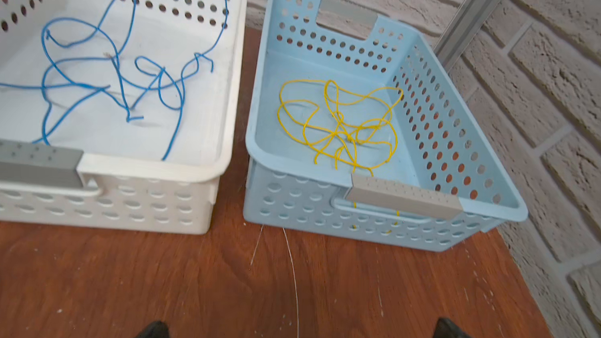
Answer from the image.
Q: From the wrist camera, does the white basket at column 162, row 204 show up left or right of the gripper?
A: left
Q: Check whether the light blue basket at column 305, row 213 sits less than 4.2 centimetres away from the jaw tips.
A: no
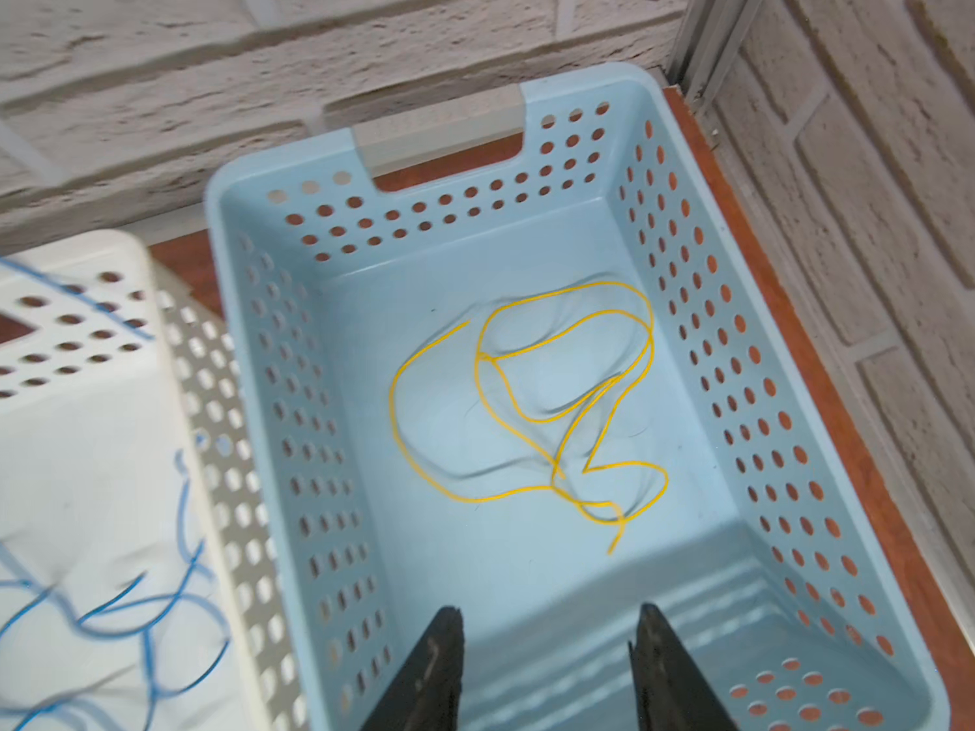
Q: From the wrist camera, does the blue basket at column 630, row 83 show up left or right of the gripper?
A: right
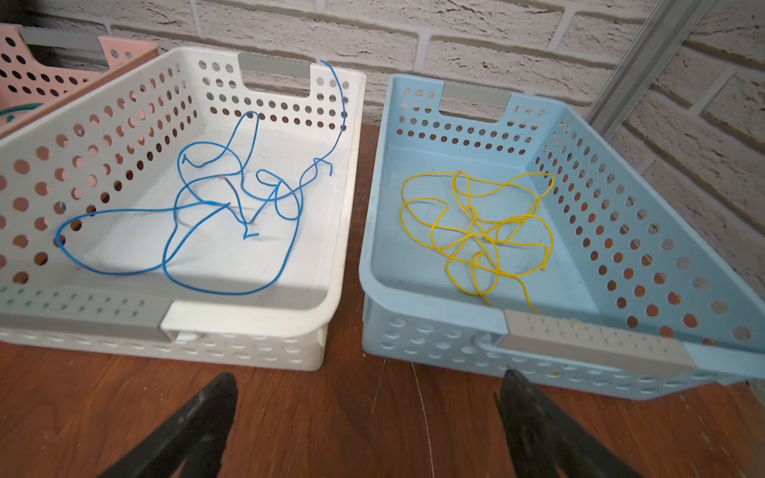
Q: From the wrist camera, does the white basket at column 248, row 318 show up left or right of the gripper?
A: left
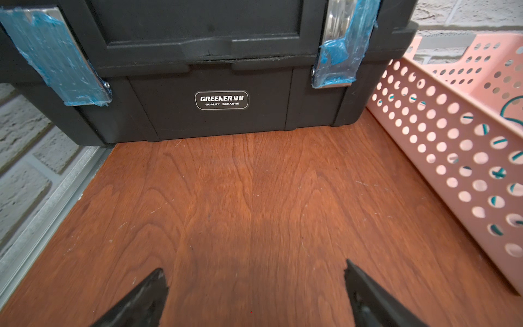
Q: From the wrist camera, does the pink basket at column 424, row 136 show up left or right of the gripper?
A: right
